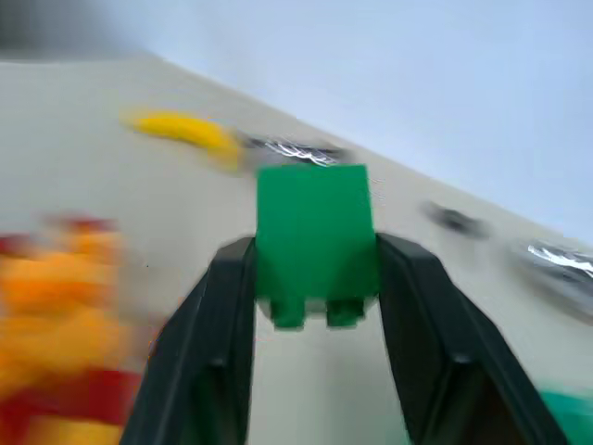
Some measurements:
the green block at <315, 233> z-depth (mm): 96
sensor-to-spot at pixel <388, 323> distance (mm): 84
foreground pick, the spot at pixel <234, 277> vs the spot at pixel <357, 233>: spot at pixel <234, 277>
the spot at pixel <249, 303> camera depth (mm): 75
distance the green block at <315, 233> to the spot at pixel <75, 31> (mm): 1057
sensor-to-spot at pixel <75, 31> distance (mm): 883
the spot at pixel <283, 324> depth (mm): 97
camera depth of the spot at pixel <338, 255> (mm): 94
